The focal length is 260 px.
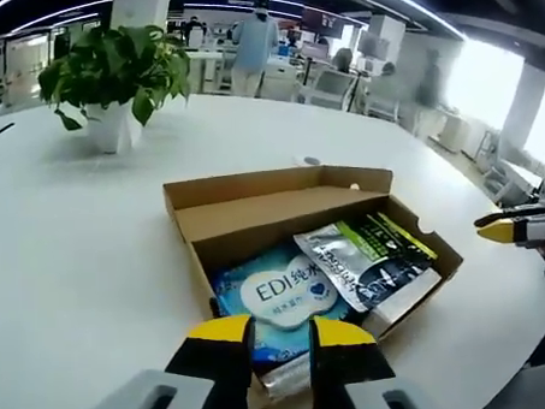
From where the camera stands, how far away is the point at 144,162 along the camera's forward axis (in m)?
0.487

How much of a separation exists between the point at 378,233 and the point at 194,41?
5.365 metres

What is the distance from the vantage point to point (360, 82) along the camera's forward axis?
3186mm

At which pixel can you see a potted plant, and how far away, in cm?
[114,79], 36.9 cm

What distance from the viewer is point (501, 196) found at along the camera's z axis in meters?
1.536

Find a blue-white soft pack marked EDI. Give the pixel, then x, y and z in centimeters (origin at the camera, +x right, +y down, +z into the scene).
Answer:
(277, 298), at (0.4, 9.6, 24.6)

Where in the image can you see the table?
[30, 248]

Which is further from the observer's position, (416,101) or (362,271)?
(416,101)

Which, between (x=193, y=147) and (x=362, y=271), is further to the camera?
(x=193, y=147)

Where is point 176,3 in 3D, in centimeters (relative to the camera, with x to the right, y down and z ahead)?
(-242.3, -488.6, 440.1)

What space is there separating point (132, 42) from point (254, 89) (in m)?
2.545

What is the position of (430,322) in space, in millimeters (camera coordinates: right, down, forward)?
(217, 167, 275)

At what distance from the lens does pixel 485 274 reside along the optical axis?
1.181 feet

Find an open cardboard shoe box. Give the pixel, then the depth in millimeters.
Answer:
(442, 258), 277 millimeters

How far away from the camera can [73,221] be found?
31.7cm

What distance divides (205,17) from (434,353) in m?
6.866

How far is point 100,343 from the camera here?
0.194 metres

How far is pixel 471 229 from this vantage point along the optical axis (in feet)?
1.600

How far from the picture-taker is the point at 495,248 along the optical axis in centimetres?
43.6

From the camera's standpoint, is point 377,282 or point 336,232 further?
point 336,232

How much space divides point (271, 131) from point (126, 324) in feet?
2.066
